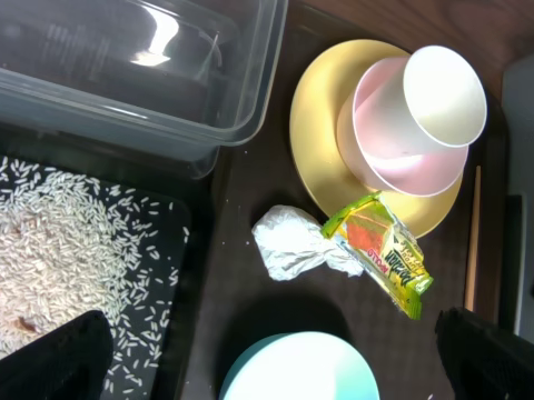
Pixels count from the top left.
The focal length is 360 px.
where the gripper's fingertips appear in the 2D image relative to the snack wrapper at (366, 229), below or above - below
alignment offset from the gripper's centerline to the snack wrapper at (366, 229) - right: 7.3 centimetres, down: 7.1 centimetres
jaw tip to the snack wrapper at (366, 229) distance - 19.9 centimetres
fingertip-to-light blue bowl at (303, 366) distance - 20.3 centimetres
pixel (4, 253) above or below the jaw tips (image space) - above
